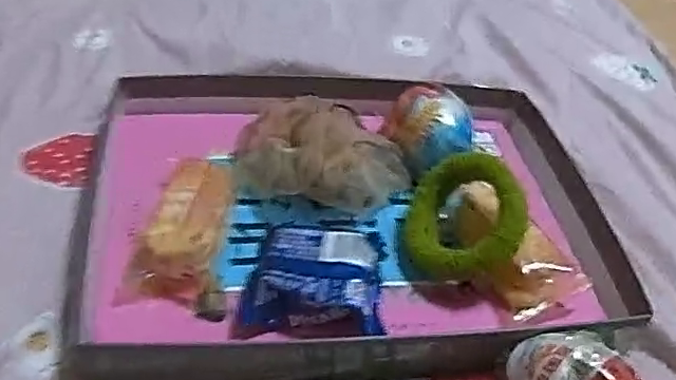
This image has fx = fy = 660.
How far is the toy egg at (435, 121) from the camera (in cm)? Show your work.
Actual size ≈ 5.4 cm
Edges: (394, 143), (466, 105)
Size in pixels = √((466 - 394)² + (143 - 105)²) = 81 px
Distance from the camera = focal length × actual size / size in pixels = 660 × 5.4 / 81 = 44.0 cm
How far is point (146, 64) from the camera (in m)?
0.487
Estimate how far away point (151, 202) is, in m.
0.389
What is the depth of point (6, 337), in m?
0.306
